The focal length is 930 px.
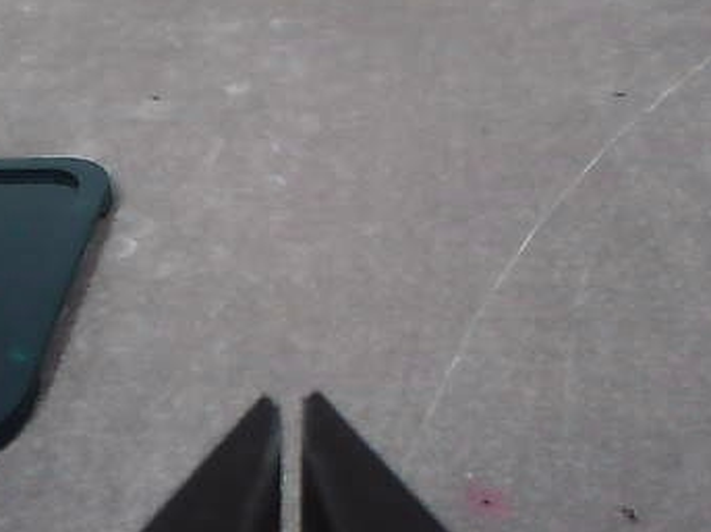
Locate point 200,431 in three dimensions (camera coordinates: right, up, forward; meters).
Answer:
(-0.046, -0.049, 0.277)

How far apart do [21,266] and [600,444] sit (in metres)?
0.205

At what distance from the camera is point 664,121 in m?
0.432

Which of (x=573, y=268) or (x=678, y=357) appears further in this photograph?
(x=573, y=268)

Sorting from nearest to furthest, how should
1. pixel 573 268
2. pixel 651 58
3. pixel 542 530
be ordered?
pixel 542 530, pixel 573 268, pixel 651 58

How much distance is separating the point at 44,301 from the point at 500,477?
0.160 meters

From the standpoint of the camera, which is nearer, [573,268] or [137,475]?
[137,475]

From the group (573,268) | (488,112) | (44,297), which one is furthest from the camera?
(488,112)

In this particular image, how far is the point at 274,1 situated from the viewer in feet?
1.798

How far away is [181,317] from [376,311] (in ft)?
0.219

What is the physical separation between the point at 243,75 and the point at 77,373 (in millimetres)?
219

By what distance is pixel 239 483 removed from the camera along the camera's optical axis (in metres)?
0.097

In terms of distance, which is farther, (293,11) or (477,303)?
(293,11)

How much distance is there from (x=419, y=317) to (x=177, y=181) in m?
0.129

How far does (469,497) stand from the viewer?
0.855 feet

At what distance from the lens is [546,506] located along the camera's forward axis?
0.851ft

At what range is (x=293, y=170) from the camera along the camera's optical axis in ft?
1.298

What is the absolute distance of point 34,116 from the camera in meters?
0.431

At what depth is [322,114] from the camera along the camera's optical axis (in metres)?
0.435

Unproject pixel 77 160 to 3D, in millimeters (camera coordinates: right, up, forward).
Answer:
(-117, 44, 385)

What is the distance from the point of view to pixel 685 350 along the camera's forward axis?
1.015 ft

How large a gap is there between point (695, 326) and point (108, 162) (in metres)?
0.241

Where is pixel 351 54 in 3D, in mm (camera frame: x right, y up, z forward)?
(-2, 112, 489)
